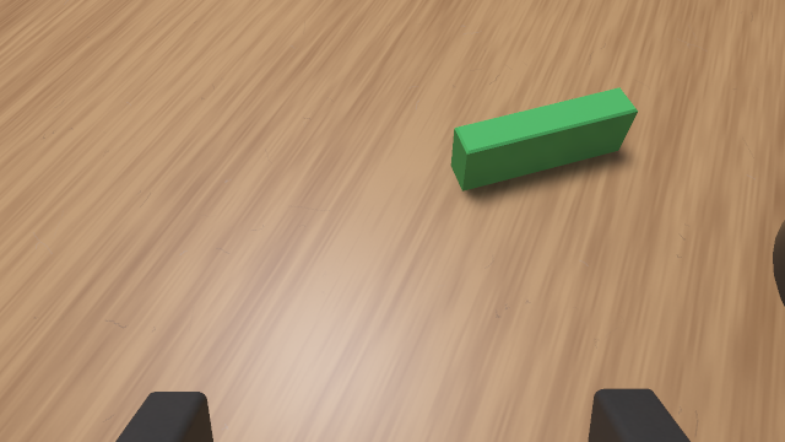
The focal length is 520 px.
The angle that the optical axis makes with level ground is 57°.
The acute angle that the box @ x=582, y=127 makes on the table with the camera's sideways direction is 16°.
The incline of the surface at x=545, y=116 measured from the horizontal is 0°.
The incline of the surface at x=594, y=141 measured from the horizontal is 90°.
